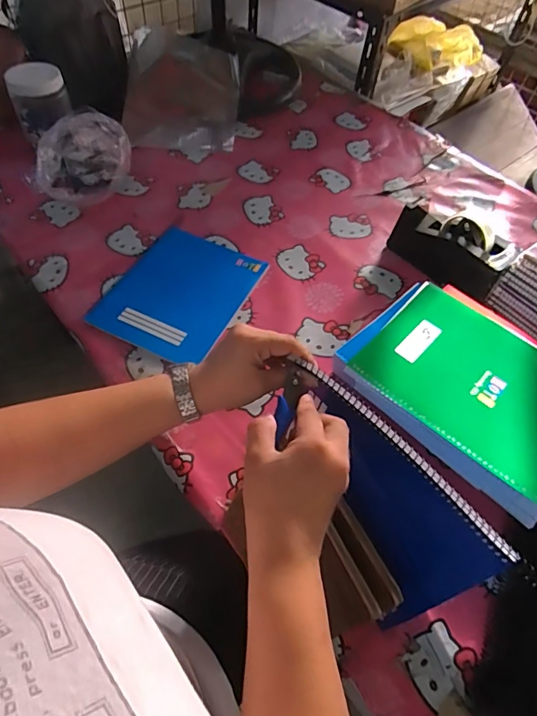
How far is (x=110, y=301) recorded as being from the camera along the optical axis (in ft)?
2.34

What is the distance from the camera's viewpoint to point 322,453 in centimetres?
33.4

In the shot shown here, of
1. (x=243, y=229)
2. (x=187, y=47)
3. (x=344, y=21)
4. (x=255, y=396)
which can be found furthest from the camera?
(x=344, y=21)

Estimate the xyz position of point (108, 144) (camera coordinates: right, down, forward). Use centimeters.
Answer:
(-30.2, -40.3, 84.1)

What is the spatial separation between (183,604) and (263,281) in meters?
0.49

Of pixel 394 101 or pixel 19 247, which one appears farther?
pixel 394 101

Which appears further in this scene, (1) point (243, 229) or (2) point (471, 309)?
(1) point (243, 229)

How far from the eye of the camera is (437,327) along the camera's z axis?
589 mm

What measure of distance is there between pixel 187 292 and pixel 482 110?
1.41m

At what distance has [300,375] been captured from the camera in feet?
1.39

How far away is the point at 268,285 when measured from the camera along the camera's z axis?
76.0 centimetres

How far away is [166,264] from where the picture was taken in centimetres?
76.6

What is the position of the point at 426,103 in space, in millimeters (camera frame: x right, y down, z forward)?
(461, -745, 1302)

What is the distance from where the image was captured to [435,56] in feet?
4.39

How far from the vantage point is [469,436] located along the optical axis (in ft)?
1.67

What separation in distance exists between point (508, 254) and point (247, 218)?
455mm

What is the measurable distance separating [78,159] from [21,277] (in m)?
0.63

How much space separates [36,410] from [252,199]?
619 millimetres

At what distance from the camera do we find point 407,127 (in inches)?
41.13

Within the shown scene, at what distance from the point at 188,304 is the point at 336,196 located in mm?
402

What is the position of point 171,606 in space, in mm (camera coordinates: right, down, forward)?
(-102, 262, 469)

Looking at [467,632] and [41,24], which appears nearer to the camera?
[467,632]

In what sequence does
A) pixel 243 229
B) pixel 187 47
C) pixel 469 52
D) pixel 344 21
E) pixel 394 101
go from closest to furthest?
pixel 243 229 → pixel 187 47 → pixel 394 101 → pixel 469 52 → pixel 344 21
